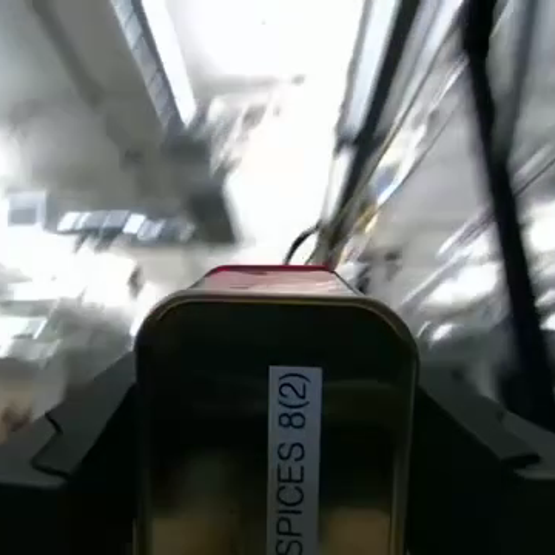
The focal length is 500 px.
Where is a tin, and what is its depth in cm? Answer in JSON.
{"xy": [275, 420], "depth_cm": 8.4}
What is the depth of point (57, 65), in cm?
273.7
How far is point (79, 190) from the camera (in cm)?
389.2
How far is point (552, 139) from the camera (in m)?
2.898
